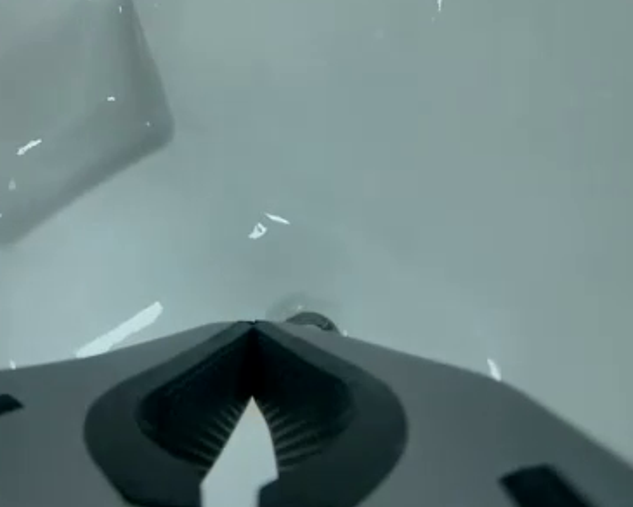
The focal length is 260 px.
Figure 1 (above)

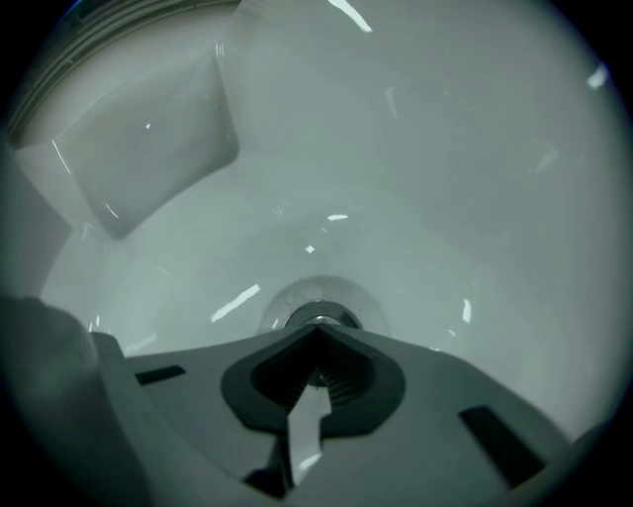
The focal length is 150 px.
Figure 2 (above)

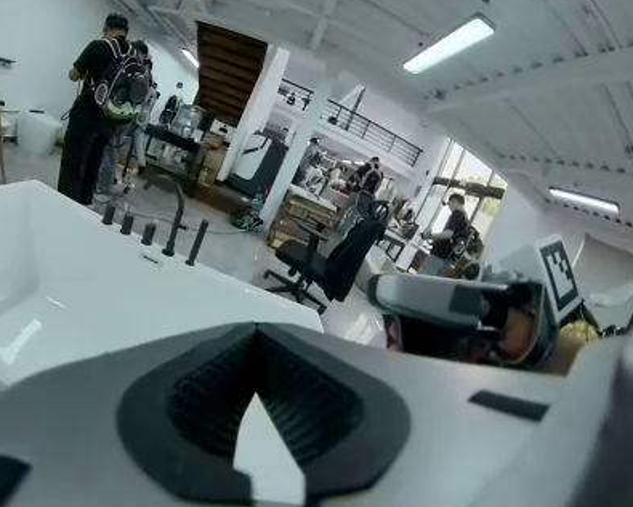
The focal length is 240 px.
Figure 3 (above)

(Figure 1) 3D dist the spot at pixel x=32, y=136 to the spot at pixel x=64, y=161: 0.090m
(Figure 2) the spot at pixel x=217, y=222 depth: 0.337m
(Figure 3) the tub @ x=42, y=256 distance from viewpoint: 0.605m
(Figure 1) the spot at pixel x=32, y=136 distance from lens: 0.264m
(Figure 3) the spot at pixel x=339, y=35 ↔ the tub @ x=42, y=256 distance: 3.360m
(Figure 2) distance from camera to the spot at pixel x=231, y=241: 0.328m
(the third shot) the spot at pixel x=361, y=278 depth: 3.089m
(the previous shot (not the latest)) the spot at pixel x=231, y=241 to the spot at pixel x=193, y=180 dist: 0.263m
